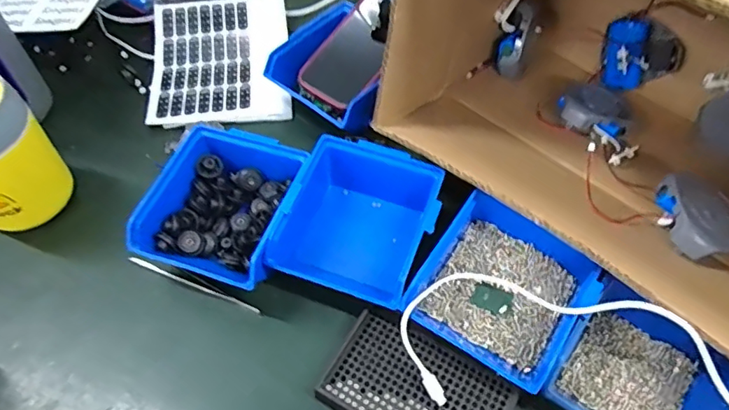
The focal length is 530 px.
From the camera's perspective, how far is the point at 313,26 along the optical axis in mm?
580

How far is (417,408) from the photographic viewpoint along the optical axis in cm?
39.8

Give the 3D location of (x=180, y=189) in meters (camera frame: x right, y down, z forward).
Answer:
(-0.168, -0.014, 0.481)

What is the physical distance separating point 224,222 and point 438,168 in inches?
8.01

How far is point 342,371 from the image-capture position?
412 mm

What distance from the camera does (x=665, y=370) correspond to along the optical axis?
1.373 ft

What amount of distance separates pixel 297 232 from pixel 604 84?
1.239 feet

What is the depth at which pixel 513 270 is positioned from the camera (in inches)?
17.75

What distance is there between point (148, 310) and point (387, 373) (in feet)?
0.70

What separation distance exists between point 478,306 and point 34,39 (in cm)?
60.7

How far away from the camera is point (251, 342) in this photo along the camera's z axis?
1.446 feet

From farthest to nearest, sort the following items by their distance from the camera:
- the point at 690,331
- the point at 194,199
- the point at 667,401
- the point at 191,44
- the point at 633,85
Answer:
the point at 191,44 > the point at 633,85 > the point at 194,199 > the point at 667,401 > the point at 690,331

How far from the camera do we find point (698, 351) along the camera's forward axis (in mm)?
356

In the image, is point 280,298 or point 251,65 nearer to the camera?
point 280,298

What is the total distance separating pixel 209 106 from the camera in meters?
0.60

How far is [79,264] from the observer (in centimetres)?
50.1

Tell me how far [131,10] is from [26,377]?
1.486 ft

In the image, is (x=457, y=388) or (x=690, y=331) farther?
(x=457, y=388)

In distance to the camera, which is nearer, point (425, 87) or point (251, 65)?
point (425, 87)

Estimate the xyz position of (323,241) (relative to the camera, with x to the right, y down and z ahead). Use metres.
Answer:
(-0.039, 0.035, 0.498)

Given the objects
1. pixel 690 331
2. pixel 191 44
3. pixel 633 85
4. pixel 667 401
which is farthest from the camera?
pixel 191 44

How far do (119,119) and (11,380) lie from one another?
0.29 meters

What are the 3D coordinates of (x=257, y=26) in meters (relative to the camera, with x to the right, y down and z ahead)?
(-0.135, -0.222, 0.665)
